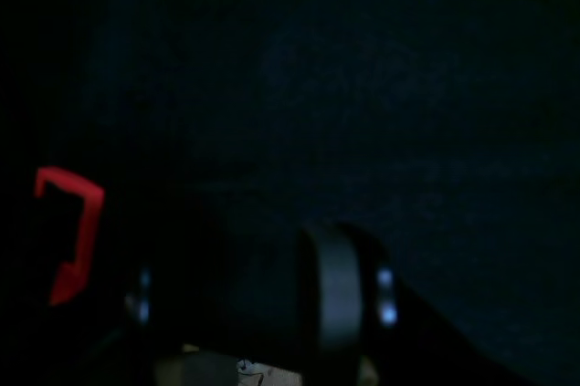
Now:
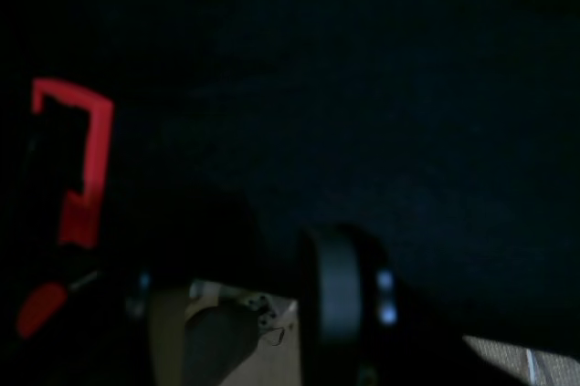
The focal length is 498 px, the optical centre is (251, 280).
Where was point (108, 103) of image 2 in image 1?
[100, 192]
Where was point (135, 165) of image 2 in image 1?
[120, 243]
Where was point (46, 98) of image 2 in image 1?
[47, 184]
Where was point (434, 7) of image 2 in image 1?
[358, 143]
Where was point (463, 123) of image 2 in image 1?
[382, 231]
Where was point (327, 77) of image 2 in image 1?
[278, 187]
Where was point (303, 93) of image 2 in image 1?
[259, 197]
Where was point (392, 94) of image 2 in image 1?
[328, 204]
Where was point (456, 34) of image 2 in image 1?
[374, 164]
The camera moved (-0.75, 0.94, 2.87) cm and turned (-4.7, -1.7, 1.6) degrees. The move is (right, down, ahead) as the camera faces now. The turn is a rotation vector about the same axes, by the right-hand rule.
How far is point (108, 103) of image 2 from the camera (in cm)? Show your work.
Match in image 1: (100, 192)
Lens distortion: small
Without the rotation = (100, 192) rotated by (4.7, 1.7, -1.6) degrees = (111, 154)
Shift in y = 154 - 103 = 51 px
Pixels from centre = 154 - 280 = -126 px
Depth = (focal length × move down - pixels from centre × move ahead) / shift = (498 × 0.94 - (-126) × 2.87) / 51 = (468.12 - (-361.62)) / 51 = 829.74 / 51 = 16.3 cm
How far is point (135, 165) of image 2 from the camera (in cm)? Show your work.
Match in image 1: (120, 243)
Lens distortion: small
Without the rotation = (120, 243) rotated by (4.7, 1.7, -1.6) degrees = (133, 206)
Shift in y = 206 - 165 = 41 px
Pixels from centre = 206 - 280 = -74 px
Depth = (focal length × move down - pixels from centre × move ahead) / shift = (498 × 0.94 - (-74) × 2.87) / 41 = (468.12 - (-212.38)) / 41 = 680.5 / 41 = 16.6 cm
